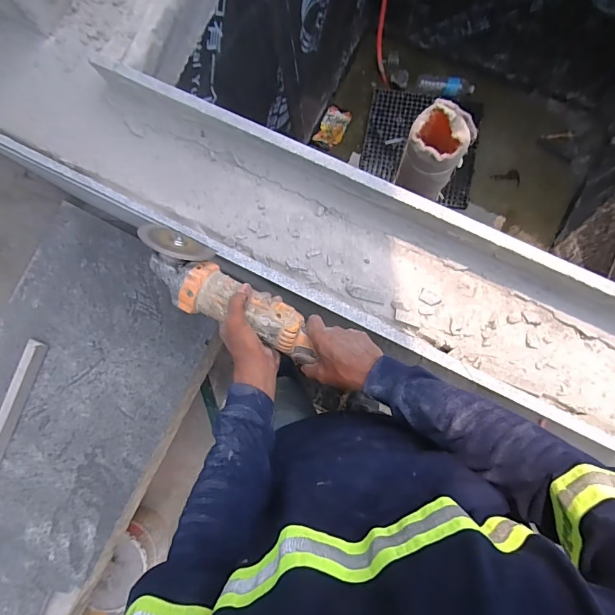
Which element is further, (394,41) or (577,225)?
(394,41)

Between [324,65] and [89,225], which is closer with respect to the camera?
[89,225]

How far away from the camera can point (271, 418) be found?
50.3 cm

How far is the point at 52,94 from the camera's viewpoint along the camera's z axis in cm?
69.4

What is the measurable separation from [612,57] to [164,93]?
159.0cm

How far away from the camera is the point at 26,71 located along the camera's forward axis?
0.707 meters

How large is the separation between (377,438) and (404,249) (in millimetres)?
302

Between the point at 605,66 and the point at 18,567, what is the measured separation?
7.660 ft

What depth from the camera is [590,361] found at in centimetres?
59.4

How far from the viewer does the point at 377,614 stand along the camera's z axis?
222 mm

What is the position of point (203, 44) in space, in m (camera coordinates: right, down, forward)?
(-0.222, -0.561, 0.838)

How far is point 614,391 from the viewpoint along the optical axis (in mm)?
586

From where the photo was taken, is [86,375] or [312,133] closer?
[86,375]

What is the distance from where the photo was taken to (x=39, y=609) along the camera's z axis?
91.8 cm

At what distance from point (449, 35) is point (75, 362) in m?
1.788

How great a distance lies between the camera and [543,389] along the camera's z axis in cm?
59.5

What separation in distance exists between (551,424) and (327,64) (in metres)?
1.526

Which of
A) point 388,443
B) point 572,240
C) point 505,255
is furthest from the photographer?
point 572,240

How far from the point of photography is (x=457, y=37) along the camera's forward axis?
1582mm

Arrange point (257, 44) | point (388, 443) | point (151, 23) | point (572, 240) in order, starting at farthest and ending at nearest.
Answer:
point (572, 240), point (257, 44), point (151, 23), point (388, 443)

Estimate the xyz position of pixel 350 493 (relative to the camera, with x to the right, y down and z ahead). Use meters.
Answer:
(0.042, 0.182, 0.385)

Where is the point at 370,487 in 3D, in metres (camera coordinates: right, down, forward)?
(0.063, 0.180, 0.393)

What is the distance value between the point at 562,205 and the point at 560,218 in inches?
2.35
